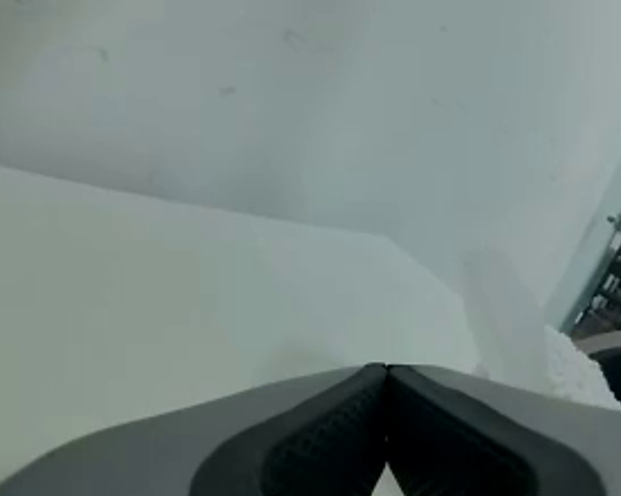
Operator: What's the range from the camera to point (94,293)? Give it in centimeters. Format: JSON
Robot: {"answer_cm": 18.4}
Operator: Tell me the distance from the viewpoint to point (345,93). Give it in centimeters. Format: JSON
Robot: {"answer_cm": 40.4}
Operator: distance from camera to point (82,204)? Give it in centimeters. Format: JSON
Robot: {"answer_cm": 24.5}
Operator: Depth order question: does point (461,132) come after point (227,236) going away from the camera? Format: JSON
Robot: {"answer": true}
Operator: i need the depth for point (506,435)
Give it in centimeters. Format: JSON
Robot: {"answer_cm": 6.1}
